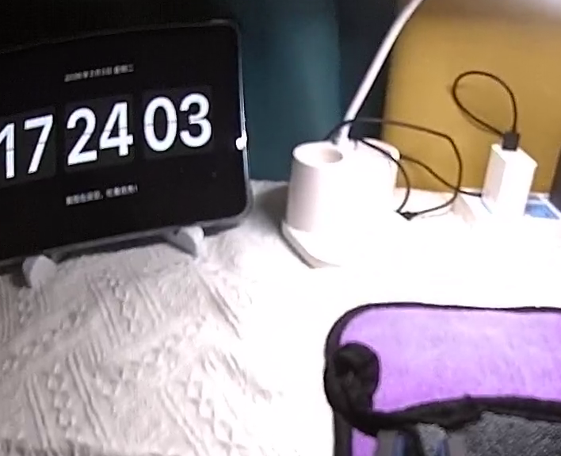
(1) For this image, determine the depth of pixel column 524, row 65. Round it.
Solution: Roughly 0.40 m
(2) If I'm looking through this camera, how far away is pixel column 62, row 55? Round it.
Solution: Roughly 0.38 m
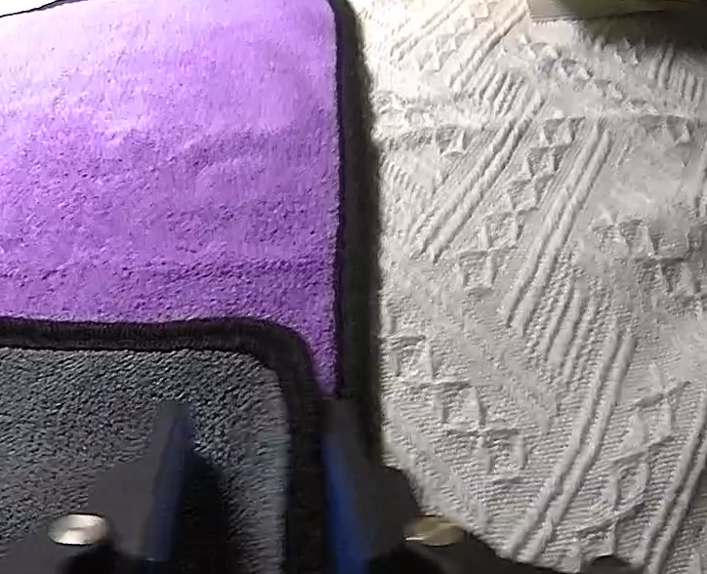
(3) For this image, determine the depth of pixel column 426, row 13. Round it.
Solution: Roughly 0.26 m
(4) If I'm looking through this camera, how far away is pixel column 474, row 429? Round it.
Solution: Roughly 0.14 m
